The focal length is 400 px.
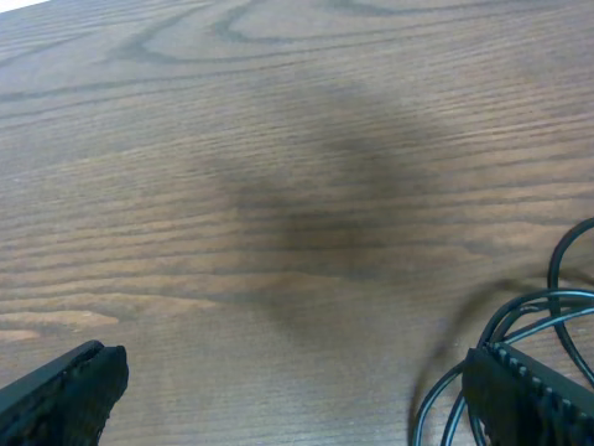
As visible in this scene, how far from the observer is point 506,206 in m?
0.267

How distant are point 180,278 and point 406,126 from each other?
0.199 meters

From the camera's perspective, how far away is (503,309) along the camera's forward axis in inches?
9.49

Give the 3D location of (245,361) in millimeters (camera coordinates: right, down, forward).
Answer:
(-33, 88, 256)

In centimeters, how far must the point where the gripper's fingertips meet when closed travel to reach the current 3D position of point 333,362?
16.3

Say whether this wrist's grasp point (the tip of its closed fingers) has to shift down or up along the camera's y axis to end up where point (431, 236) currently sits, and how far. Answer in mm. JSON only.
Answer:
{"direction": "up", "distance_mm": 25}

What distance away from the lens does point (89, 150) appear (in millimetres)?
338

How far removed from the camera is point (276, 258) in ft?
0.911

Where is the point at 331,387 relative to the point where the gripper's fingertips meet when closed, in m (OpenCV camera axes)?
(0.021, 0.065, 0.148)

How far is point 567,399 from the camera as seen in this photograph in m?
0.069

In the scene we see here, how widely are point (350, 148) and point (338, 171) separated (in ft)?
0.070

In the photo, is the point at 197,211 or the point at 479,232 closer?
the point at 479,232

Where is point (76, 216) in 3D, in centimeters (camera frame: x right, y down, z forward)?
(-17.4, -0.5, 31.6)

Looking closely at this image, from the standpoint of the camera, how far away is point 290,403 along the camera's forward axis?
0.243 m

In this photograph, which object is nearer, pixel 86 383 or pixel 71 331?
pixel 86 383

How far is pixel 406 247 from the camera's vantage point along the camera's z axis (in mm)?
267

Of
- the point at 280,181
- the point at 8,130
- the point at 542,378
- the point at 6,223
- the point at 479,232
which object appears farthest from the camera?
the point at 8,130

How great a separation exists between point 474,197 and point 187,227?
0.204 metres

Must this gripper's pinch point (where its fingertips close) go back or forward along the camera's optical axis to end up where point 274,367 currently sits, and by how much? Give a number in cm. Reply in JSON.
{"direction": "forward", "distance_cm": 15.7}

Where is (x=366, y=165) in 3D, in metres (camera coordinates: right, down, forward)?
(0.051, -0.042, 0.293)

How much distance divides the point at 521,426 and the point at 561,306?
0.624 ft

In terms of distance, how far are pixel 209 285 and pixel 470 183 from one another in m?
0.193

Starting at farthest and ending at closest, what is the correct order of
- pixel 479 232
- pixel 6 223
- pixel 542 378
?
pixel 6 223
pixel 479 232
pixel 542 378

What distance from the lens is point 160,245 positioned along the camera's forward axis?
29.5 cm

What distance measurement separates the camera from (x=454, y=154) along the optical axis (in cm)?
28.6

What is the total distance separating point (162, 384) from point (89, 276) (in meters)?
0.099

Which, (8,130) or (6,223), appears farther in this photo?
(8,130)
